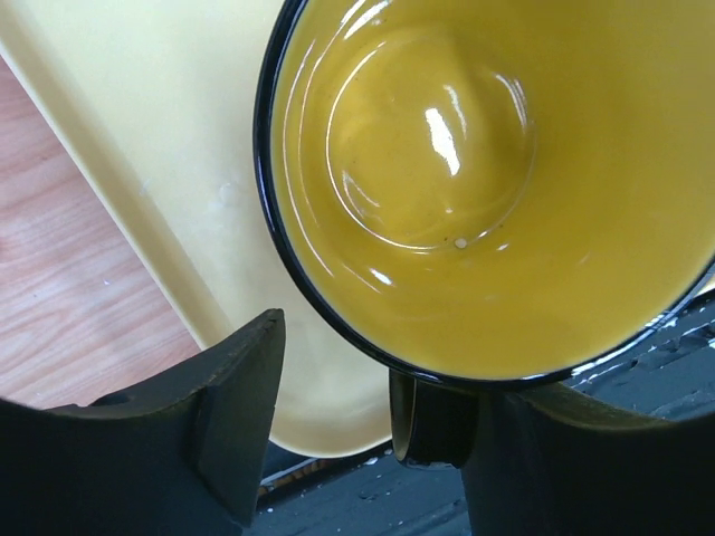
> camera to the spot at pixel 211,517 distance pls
Somewhere near 8 centimetres.
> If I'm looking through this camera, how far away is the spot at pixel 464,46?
About 12 centimetres.
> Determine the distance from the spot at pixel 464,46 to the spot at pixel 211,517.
Estimated: 13 centimetres.
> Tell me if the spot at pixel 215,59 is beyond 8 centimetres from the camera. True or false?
True
